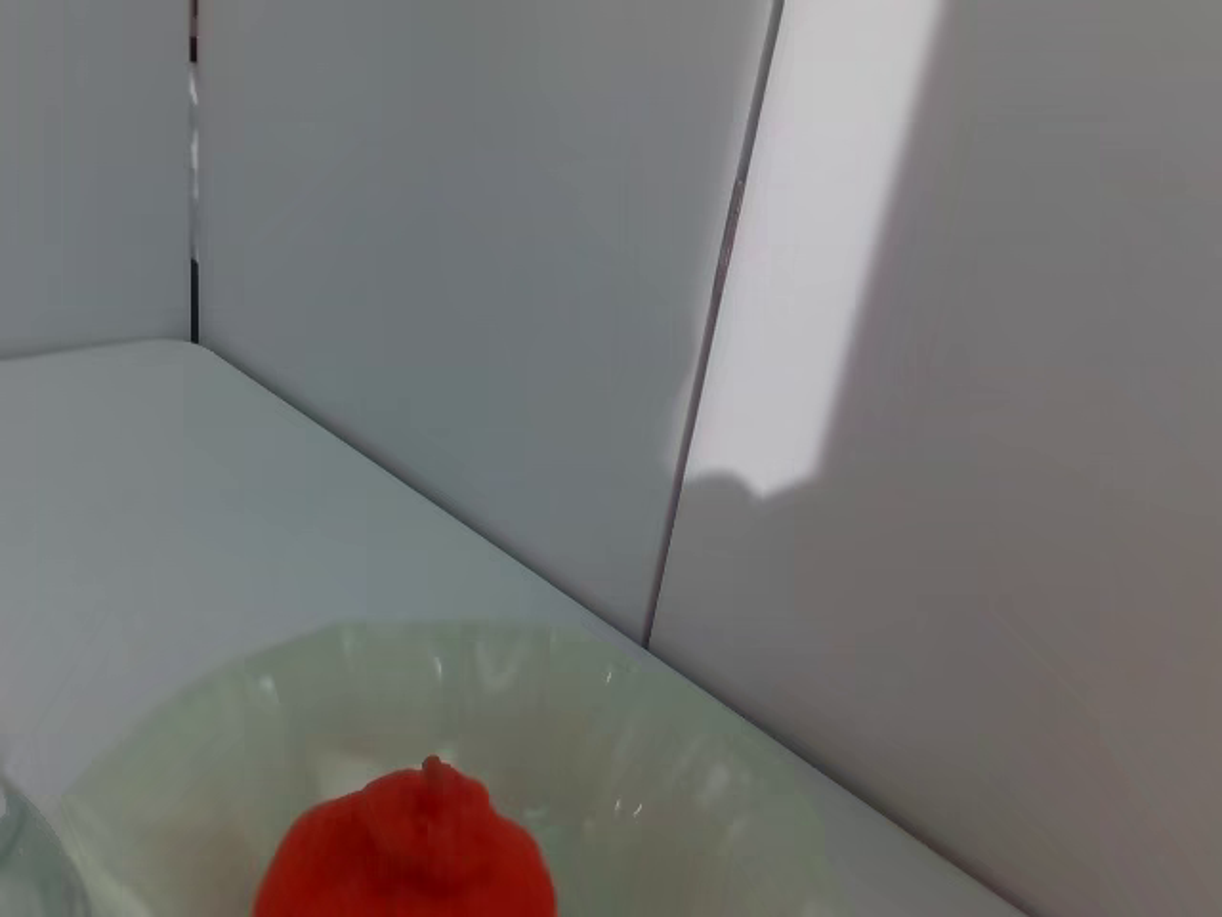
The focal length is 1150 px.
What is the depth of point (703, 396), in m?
0.47
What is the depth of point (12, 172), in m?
0.63
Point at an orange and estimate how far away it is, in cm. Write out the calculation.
Position in the image: (405, 851)
Edge pixels: (283, 836), (531, 836)
Span in the image = 531 - 283 = 248 px
True span ≈ 7.0 cm
Depth = focal length * true span / span in the image = 1150 * 7.0 / 248 = 32.5 cm
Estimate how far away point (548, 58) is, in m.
0.49
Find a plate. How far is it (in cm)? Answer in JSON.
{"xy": [728, 801], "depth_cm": 37.8}
